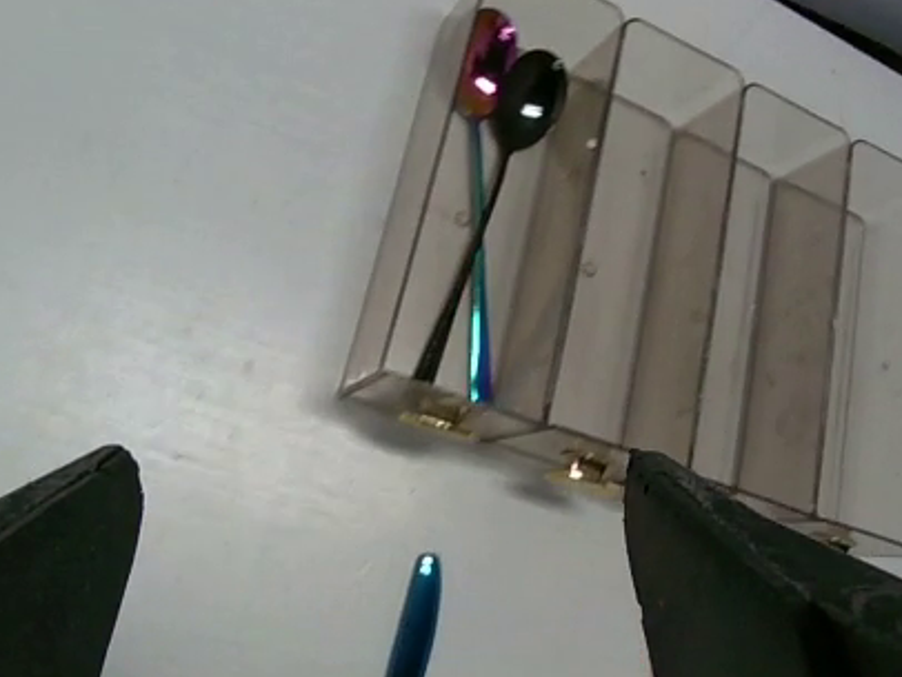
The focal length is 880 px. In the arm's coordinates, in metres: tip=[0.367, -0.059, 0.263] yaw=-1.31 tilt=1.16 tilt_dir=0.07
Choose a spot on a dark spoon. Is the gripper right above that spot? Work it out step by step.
Dark spoon: at (536, 94)
Going straight down, the gripper lands at: (166, 531)
Error right in the image ≈ 0.168 m
Error up in the image ≈ 0.230 m
Image right, in the arm's axes = (cos(yaw), sin(yaw)) = (cos(-1.31), sin(-1.31)) = (0.258, -0.966)
Image up, in the arm's axes = (-sin(yaw), cos(yaw)) = (0.966, 0.258)
Move = error right · image right + error up · image up = 0.168 · (0.258, -0.966) + 0.230 · (0.966, 0.258) = (0.266, -0.103) m
New position = tip + move = (0.367, -0.059) + (0.266, -0.103) = (0.633, -0.162) m
Distance to move = √(0.266² + (-0.103)²) = 0.285 m
Lined up (within 0.02 m)? 0.285 ≥ 0.02, so no
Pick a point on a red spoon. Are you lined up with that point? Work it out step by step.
Red spoon: at (487, 52)
Going straight down, the gripper lands at: (166, 531)
Error right in the image ≈ 0.138 m
Error up in the image ≈ 0.246 m
Image right, in the arm's axes = (cos(yaw), sin(yaw)) = (cos(-1.31), sin(-1.31)) = (0.258, -0.966)
Image up, in the arm's axes = (-sin(yaw), cos(yaw)) = (0.966, 0.258)
Move = error right · image right + error up · image up = 0.138 · (0.258, -0.966) + 0.246 · (0.966, 0.258) = (0.273, -0.070) m
New position = tip + move = (0.367, -0.059) + (0.273, -0.070) = (0.640, -0.129) m
Distance to move = √(0.273² + (-0.070)²) = 0.282 m
Lined up (within 0.02 m)? 0.282 ≥ 0.02, so no
